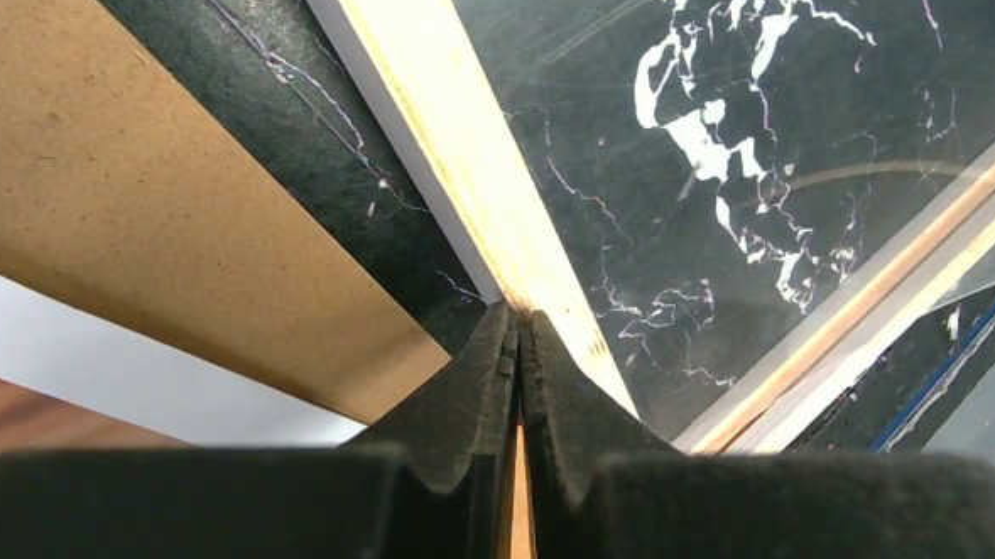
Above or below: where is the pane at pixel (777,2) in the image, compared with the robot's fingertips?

above

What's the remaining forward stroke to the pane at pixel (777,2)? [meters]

0.076

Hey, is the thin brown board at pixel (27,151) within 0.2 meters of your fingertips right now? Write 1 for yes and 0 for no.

1

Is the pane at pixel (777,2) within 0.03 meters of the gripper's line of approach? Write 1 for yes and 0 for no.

0

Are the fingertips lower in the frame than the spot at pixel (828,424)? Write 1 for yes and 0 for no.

0

